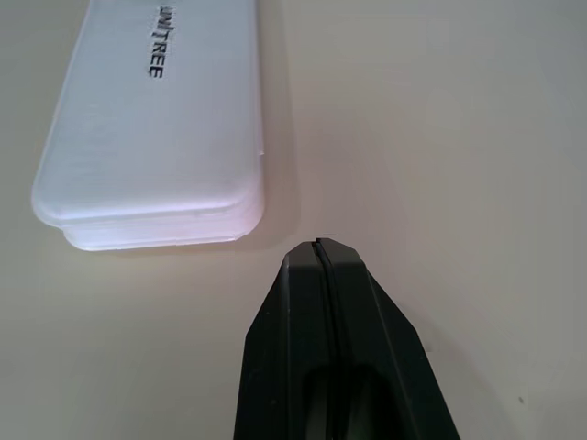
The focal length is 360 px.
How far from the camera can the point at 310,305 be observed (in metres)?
0.065

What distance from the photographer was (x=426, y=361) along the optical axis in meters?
0.059

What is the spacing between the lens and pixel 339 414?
6.2 centimetres

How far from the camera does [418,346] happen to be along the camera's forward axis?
0.061 metres

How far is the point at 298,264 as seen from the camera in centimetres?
7.5

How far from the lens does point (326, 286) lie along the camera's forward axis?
0.070 m
